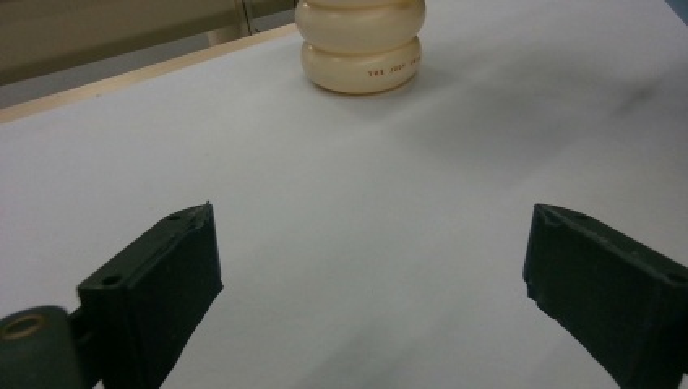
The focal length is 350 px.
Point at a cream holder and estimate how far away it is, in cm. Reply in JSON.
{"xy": [362, 44], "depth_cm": 25.5}
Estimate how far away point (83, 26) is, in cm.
126.8
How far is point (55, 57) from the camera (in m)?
1.268
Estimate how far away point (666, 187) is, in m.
0.194
